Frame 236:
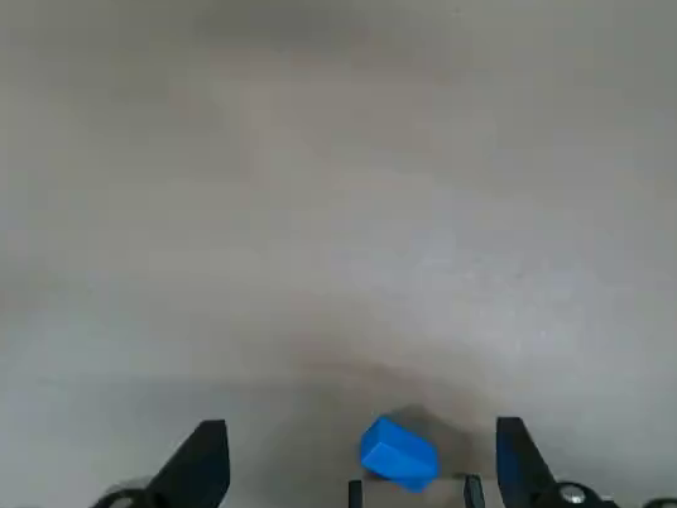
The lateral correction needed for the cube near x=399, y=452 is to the right.
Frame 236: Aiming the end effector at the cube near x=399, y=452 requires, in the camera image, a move down.
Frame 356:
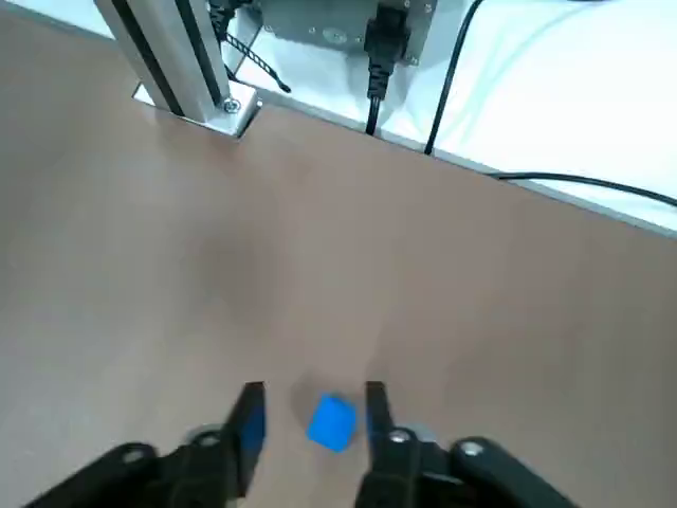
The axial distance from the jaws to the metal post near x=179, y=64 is 82 mm.
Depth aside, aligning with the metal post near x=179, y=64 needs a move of 79 mm left and 150 mm up.
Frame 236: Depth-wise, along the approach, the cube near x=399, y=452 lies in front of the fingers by 83 mm.
